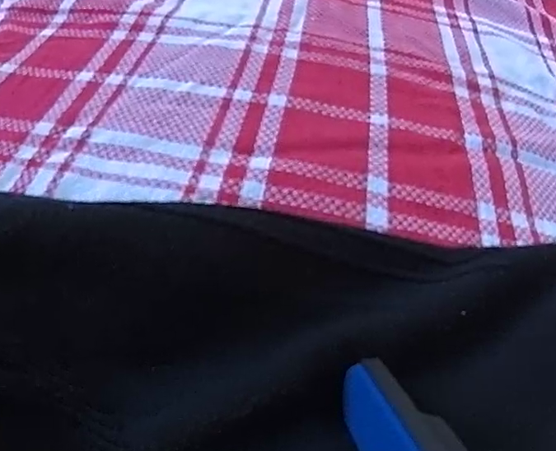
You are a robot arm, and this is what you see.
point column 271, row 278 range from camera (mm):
118
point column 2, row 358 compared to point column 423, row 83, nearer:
point column 2, row 358
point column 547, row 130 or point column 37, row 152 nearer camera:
point column 37, row 152
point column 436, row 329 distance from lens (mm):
117
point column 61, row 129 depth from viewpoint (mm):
166
